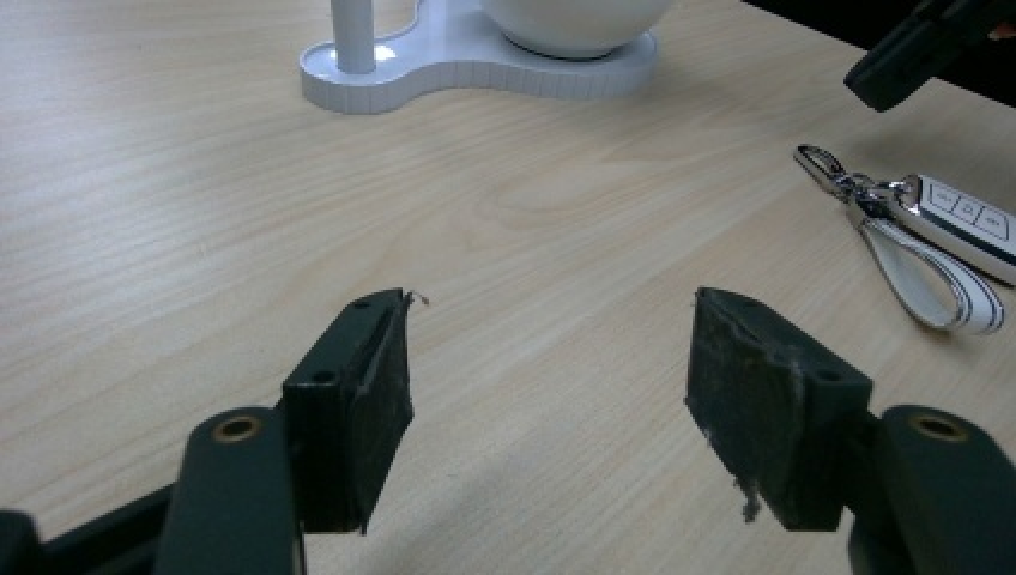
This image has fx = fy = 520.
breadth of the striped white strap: 26 mm
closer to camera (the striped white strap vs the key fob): The striped white strap
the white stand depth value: 297 mm
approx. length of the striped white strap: 66 mm
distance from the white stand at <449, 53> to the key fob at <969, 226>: 275 mm
